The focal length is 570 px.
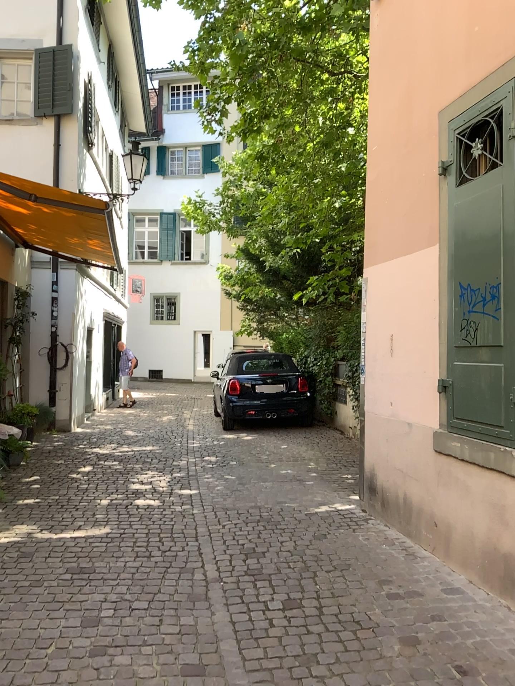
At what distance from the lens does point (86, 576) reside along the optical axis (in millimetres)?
3533

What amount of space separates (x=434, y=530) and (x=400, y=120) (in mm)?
3153

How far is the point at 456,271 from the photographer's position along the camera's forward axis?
3689mm

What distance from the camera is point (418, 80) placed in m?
4.32

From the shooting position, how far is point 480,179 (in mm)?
3521

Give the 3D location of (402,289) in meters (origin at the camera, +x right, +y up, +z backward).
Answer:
(1.13, 0.41, -4.52)

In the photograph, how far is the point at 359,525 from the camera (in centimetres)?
461

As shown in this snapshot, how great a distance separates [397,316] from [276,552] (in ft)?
6.71

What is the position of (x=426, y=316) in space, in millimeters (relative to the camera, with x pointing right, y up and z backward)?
(1211, 179, -4133)

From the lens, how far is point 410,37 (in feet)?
14.8

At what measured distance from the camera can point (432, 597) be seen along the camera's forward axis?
328 cm

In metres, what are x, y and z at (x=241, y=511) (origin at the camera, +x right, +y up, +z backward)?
(-0.15, -1.48, -4.96)

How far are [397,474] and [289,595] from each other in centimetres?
157

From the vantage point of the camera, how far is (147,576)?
3.58 m

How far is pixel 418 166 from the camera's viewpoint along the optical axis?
429 cm

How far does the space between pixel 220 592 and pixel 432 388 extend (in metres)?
1.97

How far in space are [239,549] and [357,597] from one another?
41.5 inches

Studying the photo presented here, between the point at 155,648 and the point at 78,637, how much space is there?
40cm
